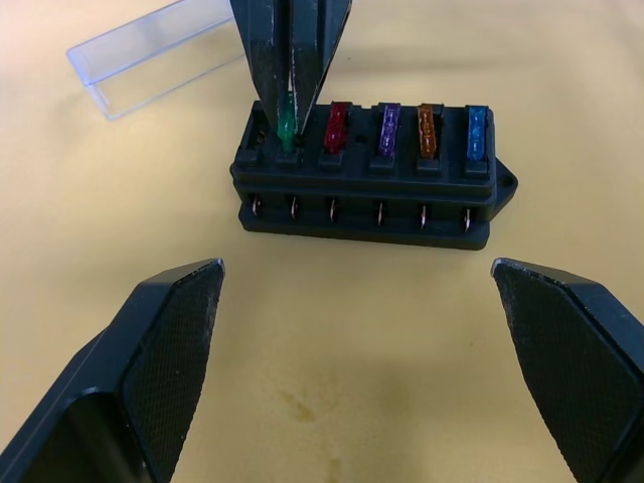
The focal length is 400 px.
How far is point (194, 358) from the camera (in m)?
0.08
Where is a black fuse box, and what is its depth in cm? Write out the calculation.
Position in the image: (356, 193)
Edge pixels: (235, 158), (517, 182)
Size in the image = sqrt((517 - 235)^2 + (182 - 158)^2) = 283 px
Actual size: about 10.5 cm
Depth = focal length * actual size / size in the image = 400 * 10.5 / 283 = 14.8 cm
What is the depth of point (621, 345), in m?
0.06
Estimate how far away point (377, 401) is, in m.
0.12
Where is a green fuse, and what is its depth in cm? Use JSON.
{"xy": [287, 121], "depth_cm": 13.0}
